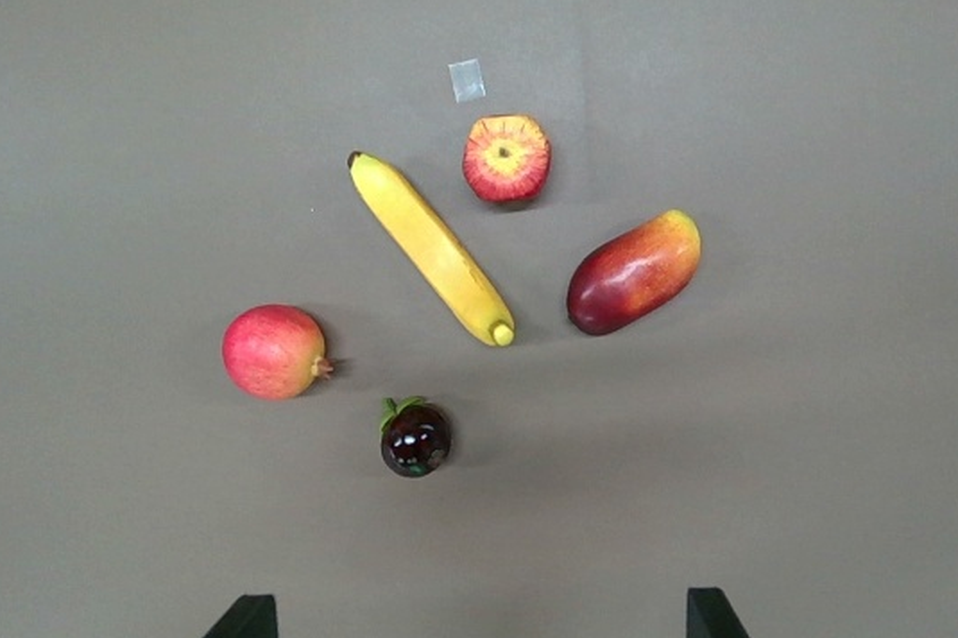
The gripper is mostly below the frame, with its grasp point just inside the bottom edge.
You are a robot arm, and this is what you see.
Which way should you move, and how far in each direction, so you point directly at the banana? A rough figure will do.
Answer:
left by 0.07 meters, up by 0.10 meters
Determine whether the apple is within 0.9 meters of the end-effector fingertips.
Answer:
yep
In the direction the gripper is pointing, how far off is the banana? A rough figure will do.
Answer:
0.39 meters
